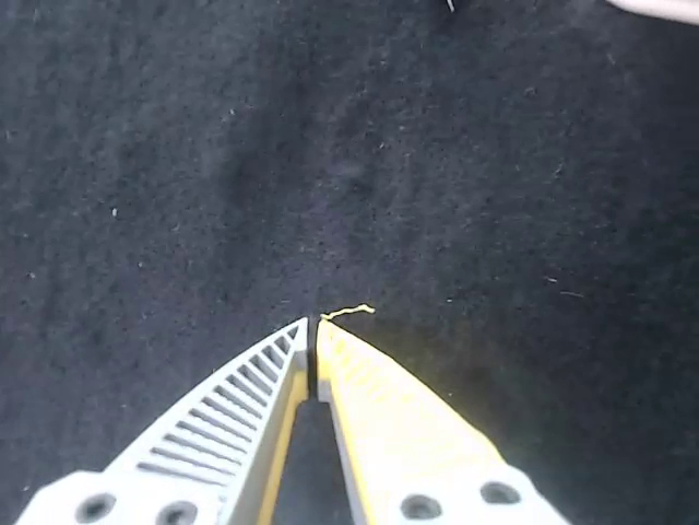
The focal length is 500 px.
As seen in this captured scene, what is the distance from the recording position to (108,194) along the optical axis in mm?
149

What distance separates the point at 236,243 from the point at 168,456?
6.9 cm

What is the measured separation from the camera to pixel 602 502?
0.411 feet

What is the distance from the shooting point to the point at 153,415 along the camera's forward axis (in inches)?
5.59

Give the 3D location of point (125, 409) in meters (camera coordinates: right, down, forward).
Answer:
(-0.061, 0.044, 0.143)

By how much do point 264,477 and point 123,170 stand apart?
10.1cm

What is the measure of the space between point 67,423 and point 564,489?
138mm

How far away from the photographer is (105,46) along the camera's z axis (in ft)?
0.501

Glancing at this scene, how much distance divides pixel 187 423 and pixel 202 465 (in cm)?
1.1

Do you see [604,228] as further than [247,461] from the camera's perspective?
Yes

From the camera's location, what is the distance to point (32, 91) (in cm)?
15.5

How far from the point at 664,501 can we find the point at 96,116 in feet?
0.619

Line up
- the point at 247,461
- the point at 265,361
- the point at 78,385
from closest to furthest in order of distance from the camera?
the point at 247,461 < the point at 265,361 < the point at 78,385

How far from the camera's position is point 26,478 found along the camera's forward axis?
0.145 metres

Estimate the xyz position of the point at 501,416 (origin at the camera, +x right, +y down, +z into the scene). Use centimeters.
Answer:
(4.3, 4.1, 13.0)

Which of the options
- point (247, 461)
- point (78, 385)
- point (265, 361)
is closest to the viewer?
point (247, 461)

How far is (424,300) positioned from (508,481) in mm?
64

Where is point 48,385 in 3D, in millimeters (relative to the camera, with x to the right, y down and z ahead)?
(-85, 38, 146)

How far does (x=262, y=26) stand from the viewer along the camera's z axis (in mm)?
147

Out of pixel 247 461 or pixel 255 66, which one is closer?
pixel 247 461

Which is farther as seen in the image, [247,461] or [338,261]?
[338,261]

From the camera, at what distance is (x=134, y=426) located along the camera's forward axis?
0.142 metres

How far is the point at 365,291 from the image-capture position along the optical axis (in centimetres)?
13.7
